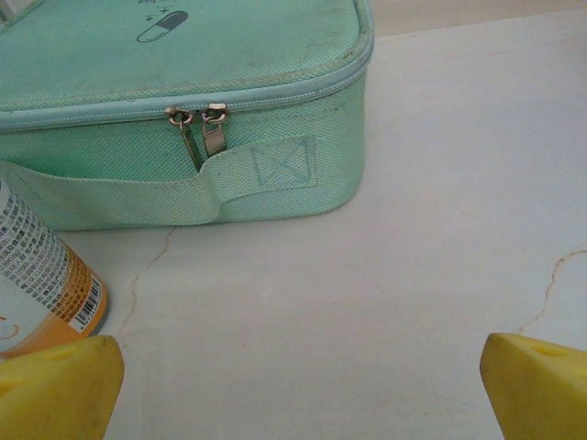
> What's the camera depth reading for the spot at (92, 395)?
~8.4 cm.
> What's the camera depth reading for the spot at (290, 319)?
~17.4 cm.
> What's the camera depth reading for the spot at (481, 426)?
~13.5 cm.
